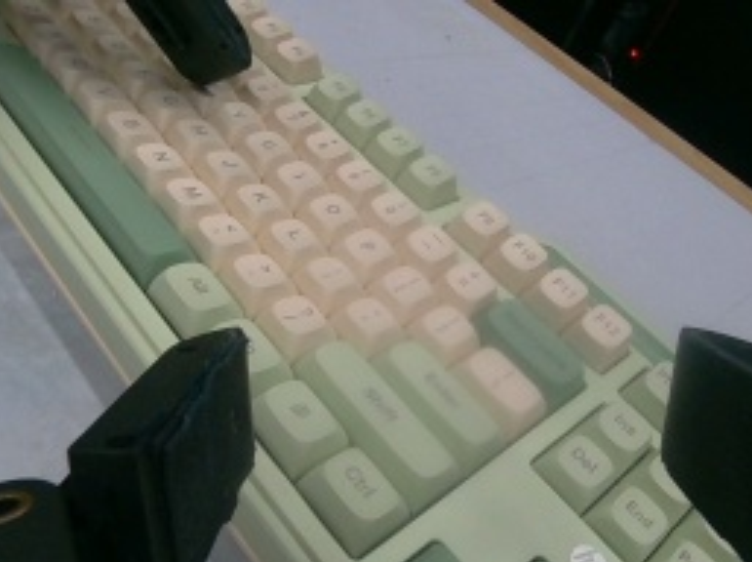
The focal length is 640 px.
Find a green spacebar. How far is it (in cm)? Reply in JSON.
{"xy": [138, 235], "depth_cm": 17.8}
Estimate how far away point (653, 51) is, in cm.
179.5
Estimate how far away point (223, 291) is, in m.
0.17
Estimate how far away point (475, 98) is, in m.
0.39
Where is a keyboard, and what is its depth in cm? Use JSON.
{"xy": [490, 557], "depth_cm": 15.3}
